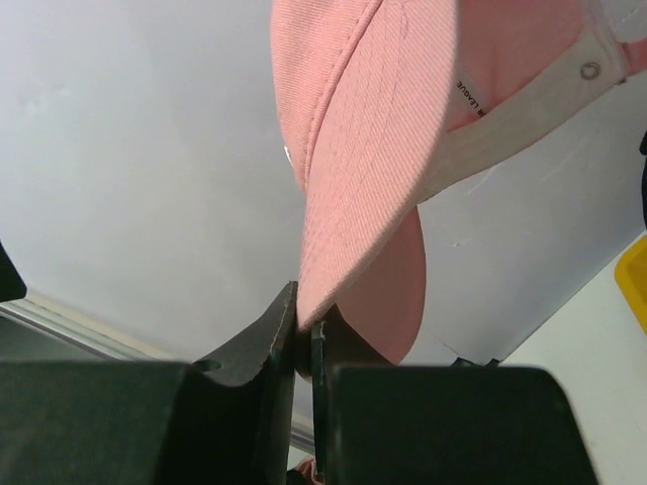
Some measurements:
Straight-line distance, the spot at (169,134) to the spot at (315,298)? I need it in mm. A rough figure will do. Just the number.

467

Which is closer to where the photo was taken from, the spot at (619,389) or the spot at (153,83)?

spot at (619,389)

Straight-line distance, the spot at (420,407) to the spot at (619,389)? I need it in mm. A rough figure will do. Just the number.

399

